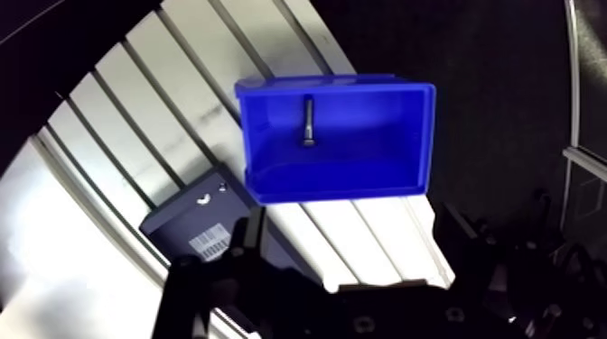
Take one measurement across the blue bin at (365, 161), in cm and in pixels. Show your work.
Physical span ≈ 17.0 cm
Edges: (244, 142), (432, 132)
Span in pixels = sqrt((432 - 244)^2 + (142 - 132)^2) = 188 px
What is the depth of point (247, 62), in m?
0.325
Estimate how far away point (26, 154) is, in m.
0.346
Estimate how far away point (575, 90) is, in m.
1.216
